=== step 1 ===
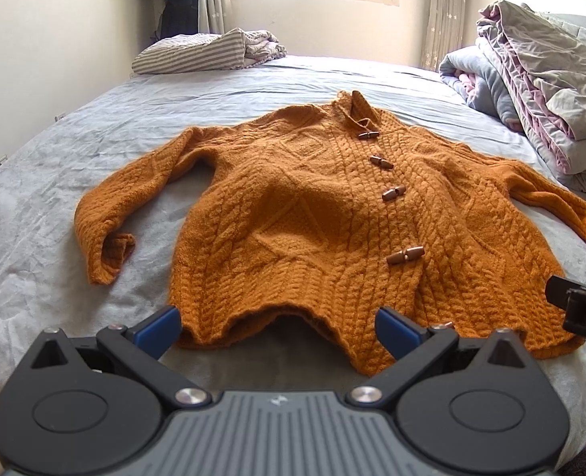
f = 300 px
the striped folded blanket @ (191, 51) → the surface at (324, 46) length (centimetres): 151.9
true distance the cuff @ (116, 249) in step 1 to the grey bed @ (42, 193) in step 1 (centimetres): 29.1
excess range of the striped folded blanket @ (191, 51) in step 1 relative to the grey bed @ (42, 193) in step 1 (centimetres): 57.5
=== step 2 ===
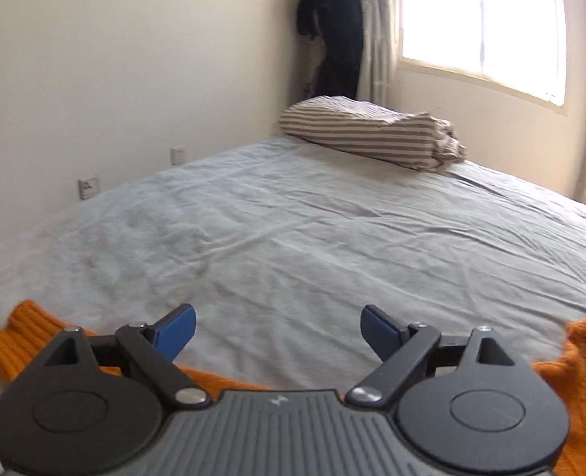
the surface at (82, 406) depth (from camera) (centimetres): 4.6
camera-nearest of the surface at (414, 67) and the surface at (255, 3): surface at (255, 3)
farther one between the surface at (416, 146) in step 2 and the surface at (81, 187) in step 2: surface at (81, 187) in step 2
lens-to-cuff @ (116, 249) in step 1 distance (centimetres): 27.7
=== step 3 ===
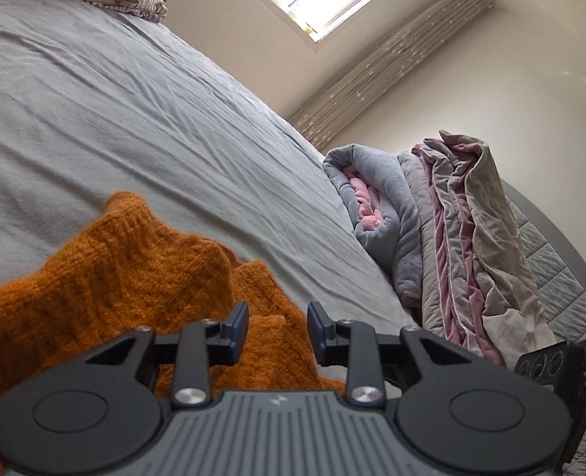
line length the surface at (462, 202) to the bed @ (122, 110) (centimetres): 71.6
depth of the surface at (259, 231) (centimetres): 32.3
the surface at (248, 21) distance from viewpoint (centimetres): 154.2
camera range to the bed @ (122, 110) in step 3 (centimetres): 25.7
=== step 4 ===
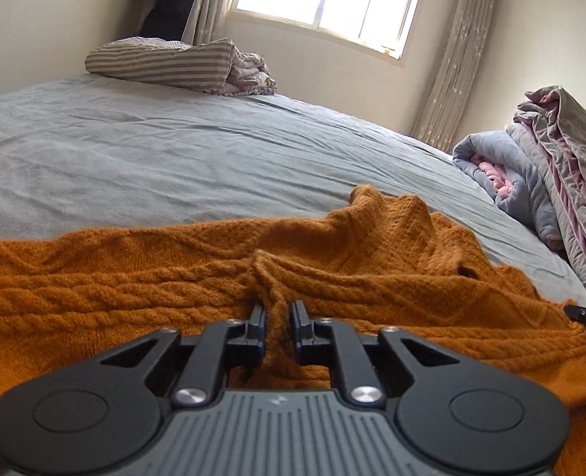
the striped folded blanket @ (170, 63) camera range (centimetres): 67.5
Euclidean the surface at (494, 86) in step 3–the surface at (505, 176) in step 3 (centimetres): 70.1
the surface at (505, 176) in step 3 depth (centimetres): 115.2
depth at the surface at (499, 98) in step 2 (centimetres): 153.3
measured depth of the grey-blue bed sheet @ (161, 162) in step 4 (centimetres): 30.4
